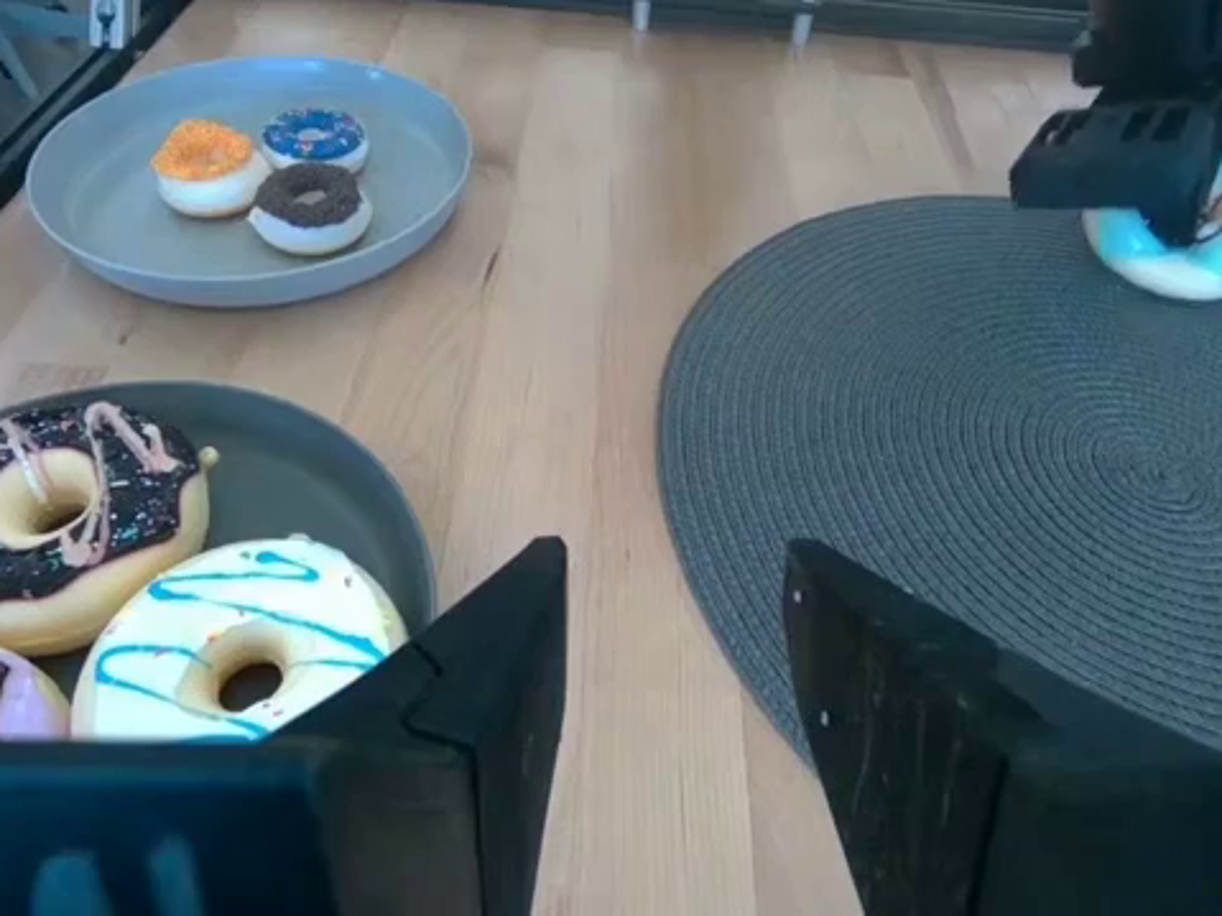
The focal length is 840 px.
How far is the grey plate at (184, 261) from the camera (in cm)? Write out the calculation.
True size ≈ 18.5 cm
Opposite edges: (26, 191), (465, 173)
Apparent size = sqrt((465 - 26)^2 + (191 - 173)^2) = 439 px
Distance = focal length * true size / apparent size = 840 * 18.5 / 439 = 35.4 cm
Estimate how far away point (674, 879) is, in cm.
20.9
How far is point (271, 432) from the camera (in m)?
0.278
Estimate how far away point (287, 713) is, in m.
0.197
